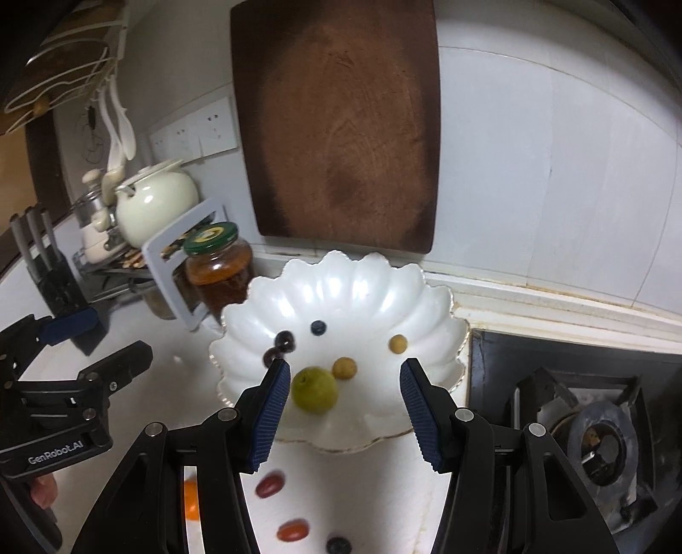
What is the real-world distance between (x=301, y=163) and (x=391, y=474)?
0.37 metres

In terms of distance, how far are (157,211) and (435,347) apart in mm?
437

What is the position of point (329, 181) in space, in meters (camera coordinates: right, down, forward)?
(-0.019, -0.141, 0.313)

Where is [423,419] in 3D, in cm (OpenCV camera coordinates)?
(2.8, 4.5, 8.2)

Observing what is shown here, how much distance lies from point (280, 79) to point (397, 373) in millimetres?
388

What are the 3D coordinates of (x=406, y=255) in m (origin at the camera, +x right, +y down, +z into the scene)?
(0.091, -0.054, 0.376)

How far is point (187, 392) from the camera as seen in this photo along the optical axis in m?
0.29

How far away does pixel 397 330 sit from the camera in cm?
34.1

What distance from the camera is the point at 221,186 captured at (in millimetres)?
406

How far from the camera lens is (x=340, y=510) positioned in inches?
7.09

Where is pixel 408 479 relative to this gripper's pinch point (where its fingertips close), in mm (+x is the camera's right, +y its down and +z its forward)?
(60, 141, 69)

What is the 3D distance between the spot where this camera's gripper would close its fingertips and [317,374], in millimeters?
128

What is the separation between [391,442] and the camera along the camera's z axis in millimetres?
233

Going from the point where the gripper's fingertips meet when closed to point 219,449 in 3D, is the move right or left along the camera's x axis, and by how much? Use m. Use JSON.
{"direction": "left", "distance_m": 0.036}

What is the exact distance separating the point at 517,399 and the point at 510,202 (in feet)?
0.78

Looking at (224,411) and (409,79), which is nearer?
(224,411)

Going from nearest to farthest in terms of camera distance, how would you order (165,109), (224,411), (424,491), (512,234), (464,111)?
1. (224,411)
2. (424,491)
3. (464,111)
4. (512,234)
5. (165,109)

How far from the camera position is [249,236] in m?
0.46

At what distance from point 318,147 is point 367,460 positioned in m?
0.35

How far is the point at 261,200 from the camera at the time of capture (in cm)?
36.3

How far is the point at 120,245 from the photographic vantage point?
14.57 inches

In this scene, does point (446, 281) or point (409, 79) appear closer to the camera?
point (409, 79)

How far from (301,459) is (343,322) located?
0.19 meters

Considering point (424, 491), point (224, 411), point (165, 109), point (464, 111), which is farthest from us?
point (165, 109)

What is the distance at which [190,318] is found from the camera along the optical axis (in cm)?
36.3

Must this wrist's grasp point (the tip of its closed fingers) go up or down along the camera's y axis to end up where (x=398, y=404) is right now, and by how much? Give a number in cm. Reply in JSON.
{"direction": "down", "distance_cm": 8.0}

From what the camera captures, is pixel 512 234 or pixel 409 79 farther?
pixel 512 234
